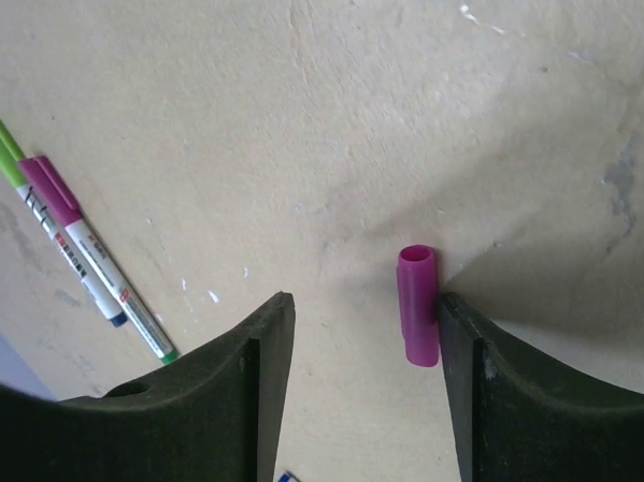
Query: Which is at a greater distance from the camera, the surface at (305, 306) or the surface at (461, 103)? Use a full sentence.
Result: Of the surface at (305, 306) and the surface at (461, 103), the one sitting further away is the surface at (305, 306).
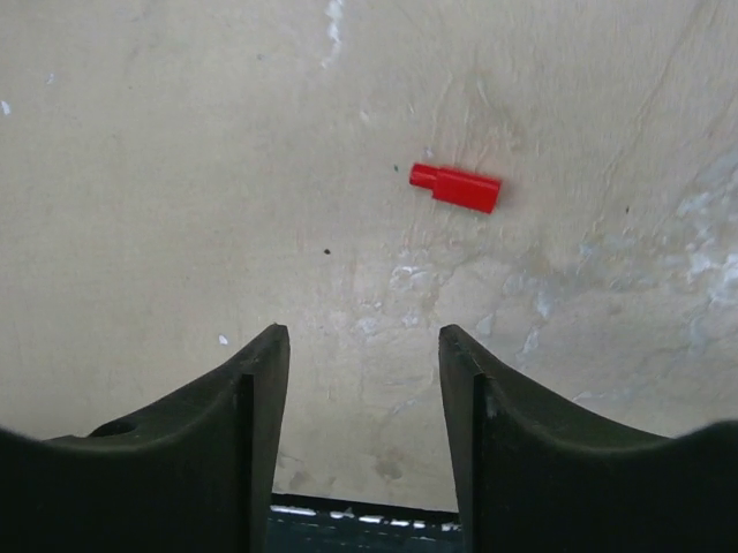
Query: Which is at a greater distance from the camera, the surface at (558, 131) or the surface at (281, 176)? Use a full sentence.
Result: Of the surface at (558, 131) and the surface at (281, 176), the one sitting further away is the surface at (281, 176).
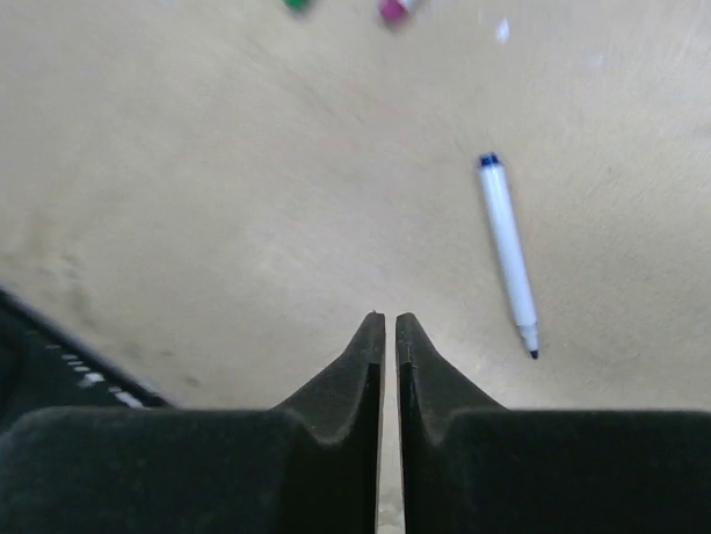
Query: Which is at a greater distance from the camera, the surface at (411, 129) or the surface at (80, 175)? Use a full sentence.
Result: Of the surface at (411, 129) and the surface at (80, 175), the one sitting further away is the surface at (80, 175).
